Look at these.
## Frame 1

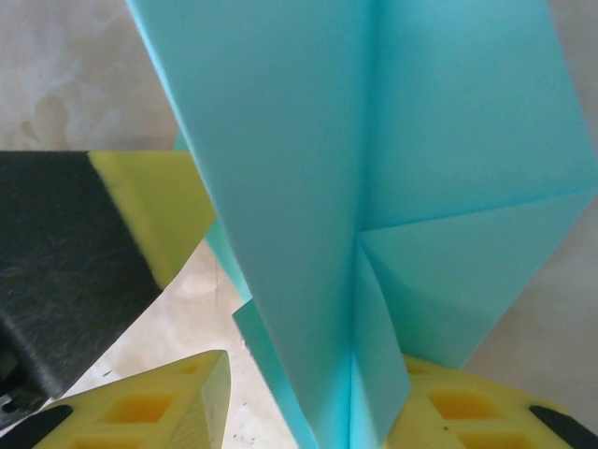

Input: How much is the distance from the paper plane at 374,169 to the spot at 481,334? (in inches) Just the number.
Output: 1.8
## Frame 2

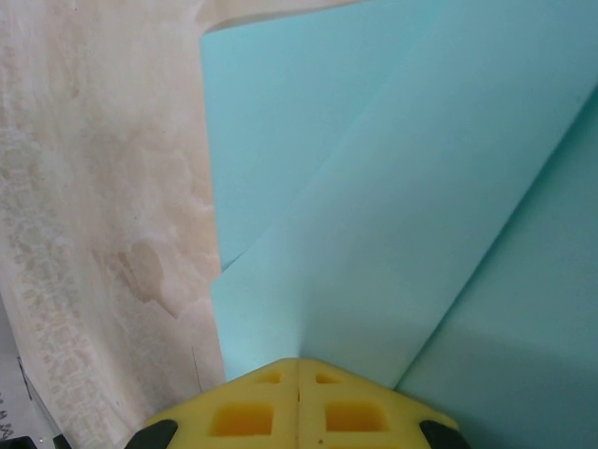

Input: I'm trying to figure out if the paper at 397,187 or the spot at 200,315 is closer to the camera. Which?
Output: paper at 397,187
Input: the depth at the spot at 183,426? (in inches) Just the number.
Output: 2.4
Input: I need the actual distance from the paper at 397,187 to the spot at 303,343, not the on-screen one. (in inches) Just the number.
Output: 1.7
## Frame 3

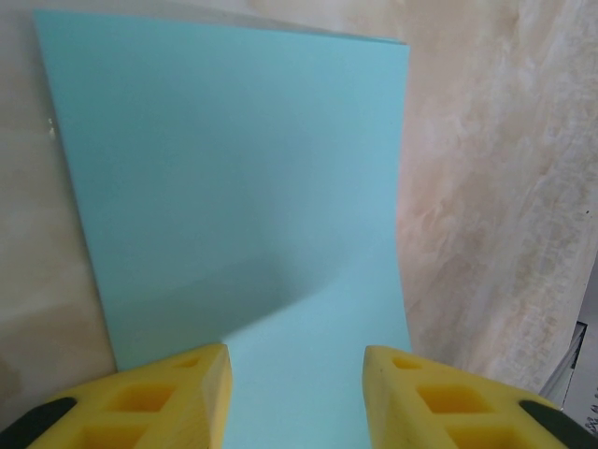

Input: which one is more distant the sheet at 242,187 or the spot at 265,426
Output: spot at 265,426
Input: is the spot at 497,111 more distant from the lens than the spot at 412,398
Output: Yes.
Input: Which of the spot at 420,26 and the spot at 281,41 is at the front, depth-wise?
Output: spot at 281,41
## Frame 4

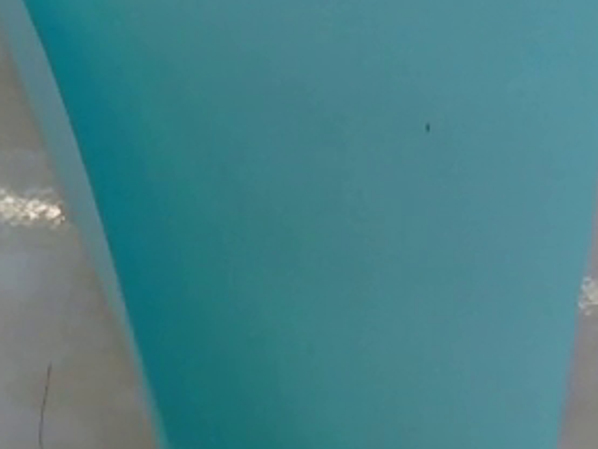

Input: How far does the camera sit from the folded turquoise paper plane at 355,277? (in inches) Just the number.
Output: 4.9
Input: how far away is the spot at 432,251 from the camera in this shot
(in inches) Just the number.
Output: 4.9
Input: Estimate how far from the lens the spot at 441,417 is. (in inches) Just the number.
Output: 5.0
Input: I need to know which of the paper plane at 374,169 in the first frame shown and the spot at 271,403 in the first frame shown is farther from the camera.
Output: spot at 271,403 in the first frame shown
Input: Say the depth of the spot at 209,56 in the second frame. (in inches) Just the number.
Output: 3.5
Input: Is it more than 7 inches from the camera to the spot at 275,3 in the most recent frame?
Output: No.
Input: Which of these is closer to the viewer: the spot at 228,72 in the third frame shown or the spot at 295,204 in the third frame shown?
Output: spot at 228,72 in the third frame shown
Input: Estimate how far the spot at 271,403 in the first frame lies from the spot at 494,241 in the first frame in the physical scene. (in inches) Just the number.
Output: 3.7
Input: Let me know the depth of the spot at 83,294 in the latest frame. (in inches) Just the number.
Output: 4.6
